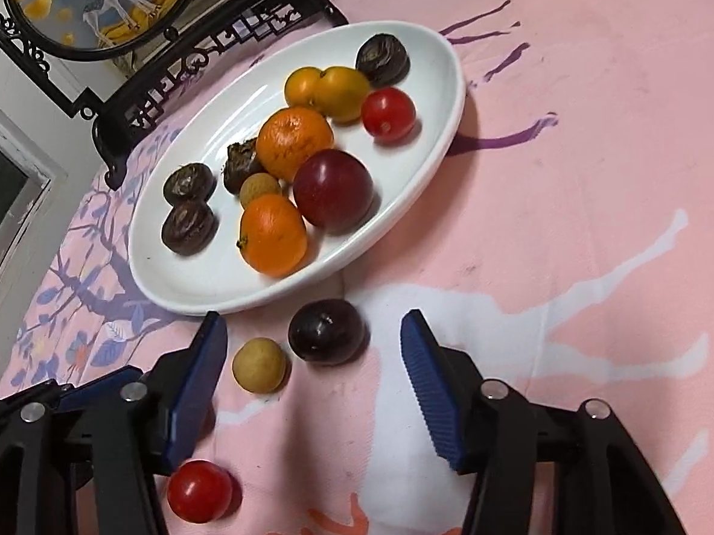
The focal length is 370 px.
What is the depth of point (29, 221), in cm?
106.4
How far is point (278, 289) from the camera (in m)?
0.147
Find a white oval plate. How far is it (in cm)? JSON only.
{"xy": [418, 48], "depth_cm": 22.3}
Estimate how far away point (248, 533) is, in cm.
11.8
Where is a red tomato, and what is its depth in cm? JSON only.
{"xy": [199, 491], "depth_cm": 12.0}
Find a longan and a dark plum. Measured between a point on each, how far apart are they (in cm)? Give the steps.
Longan: at (261, 365), depth ≈ 15.2 cm
Dark plum: at (328, 332), depth ≈ 13.9 cm
Difference across the image ≈ 3.4 cm
Depth difference = 15.2 - 13.9 = 1.3 cm
Straight-line distance = √(difference across the image² + depth difference²) = √(3.4² + 1.3²) = 3.6 cm
